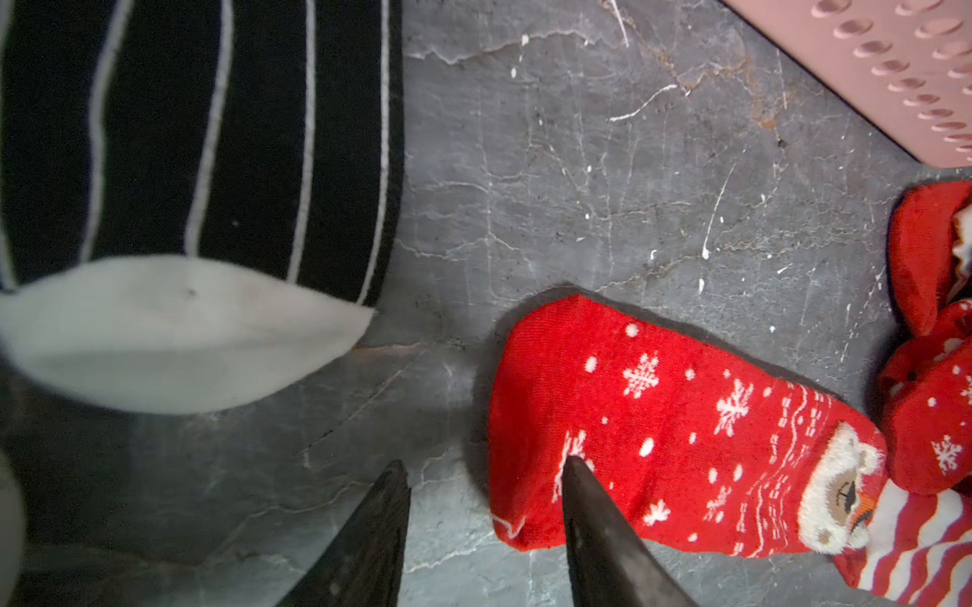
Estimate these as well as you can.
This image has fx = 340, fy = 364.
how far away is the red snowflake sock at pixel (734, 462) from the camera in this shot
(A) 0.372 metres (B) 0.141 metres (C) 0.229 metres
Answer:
B
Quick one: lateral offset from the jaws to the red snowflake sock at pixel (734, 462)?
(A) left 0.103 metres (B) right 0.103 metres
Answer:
B
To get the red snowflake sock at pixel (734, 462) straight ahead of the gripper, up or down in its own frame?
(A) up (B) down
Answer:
B
